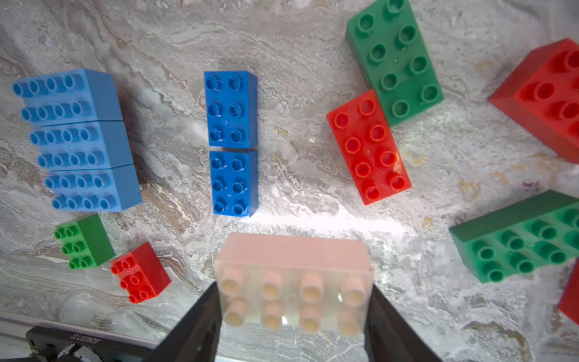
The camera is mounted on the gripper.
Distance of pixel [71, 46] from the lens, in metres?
I'd say 0.175 metres.
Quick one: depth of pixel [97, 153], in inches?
Depth: 5.7 inches.
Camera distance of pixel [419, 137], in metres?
Depth: 0.140 metres.
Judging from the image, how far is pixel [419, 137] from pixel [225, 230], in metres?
Around 0.173 metres, point to point.
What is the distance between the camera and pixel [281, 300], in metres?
Approximately 0.085 metres.
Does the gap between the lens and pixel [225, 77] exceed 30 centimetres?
nope
